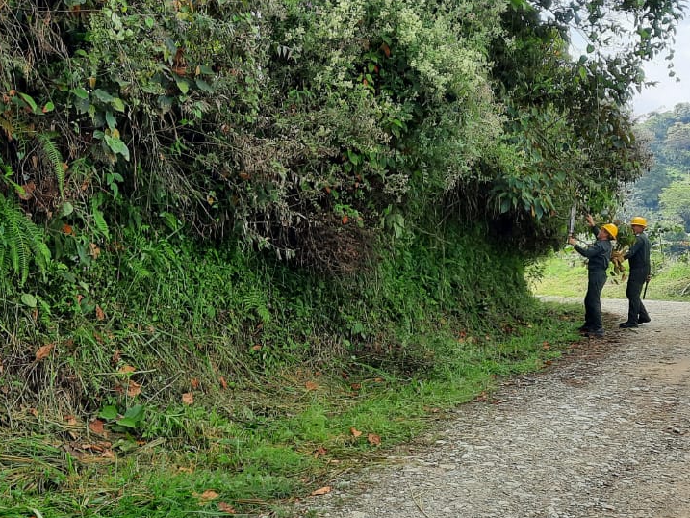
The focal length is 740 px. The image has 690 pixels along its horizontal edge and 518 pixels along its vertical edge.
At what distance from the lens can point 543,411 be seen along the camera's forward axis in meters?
7.93

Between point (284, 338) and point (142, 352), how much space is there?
6.89ft

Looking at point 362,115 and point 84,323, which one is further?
point 362,115

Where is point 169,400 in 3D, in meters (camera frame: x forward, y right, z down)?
(6.45, -1.57, 1.26)

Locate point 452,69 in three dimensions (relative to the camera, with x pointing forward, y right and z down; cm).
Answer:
(922, 128, -227)

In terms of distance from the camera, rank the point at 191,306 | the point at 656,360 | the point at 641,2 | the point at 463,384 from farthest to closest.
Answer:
the point at 641,2, the point at 656,360, the point at 463,384, the point at 191,306

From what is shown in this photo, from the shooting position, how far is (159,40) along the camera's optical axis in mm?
6236

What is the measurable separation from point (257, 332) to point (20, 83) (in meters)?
3.54

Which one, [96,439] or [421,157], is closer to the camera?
[96,439]

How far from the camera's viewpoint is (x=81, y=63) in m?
5.87

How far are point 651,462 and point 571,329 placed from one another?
7.83m

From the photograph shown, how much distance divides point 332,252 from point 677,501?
15.0 ft

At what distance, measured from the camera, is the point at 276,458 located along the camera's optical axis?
593 cm

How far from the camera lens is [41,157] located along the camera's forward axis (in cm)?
584

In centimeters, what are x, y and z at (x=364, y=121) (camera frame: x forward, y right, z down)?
(824, 20, -149)

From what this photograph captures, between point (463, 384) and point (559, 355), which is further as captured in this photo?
point (559, 355)

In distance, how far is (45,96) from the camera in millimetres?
5851

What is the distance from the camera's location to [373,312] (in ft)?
31.9

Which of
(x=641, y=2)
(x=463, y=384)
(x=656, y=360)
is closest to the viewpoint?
(x=463, y=384)

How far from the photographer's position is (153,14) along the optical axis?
6277mm

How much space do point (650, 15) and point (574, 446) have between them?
1010 centimetres

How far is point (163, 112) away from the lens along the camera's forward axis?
21.4 ft

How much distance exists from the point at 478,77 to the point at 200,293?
453 cm
